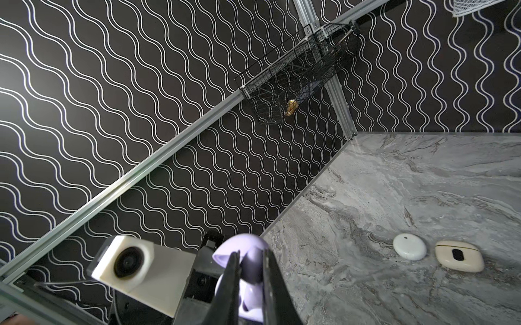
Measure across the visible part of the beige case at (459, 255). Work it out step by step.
Actual span ≈ 4.5 cm
Edges: (457, 270), (461, 242)
Span in pixels = √((461 − 457)² + (270 − 242)²) = 28 px
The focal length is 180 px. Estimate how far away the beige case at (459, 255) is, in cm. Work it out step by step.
Depth = focal length × actual span ÷ span in pixels = 180 × 4.5 ÷ 28 = 28.9 cm
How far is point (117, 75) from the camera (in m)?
0.42
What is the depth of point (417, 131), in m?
0.61
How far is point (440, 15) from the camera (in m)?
0.43
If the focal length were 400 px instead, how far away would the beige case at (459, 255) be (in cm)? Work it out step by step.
Depth = focal length × actual span ÷ span in pixels = 400 × 4.5 ÷ 28 = 64.3 cm
